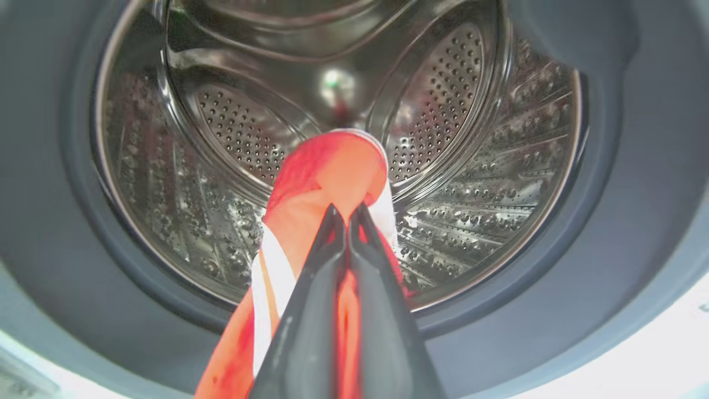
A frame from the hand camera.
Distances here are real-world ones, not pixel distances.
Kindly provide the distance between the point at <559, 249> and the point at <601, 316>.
around 5.4 cm
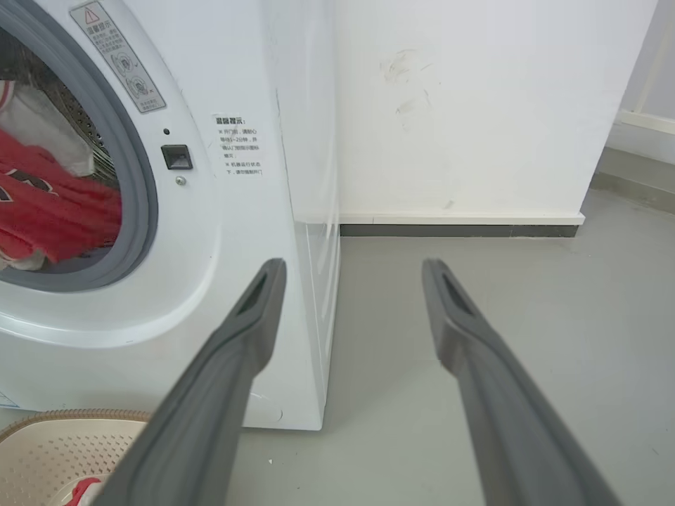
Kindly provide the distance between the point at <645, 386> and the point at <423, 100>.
around 73.1 cm
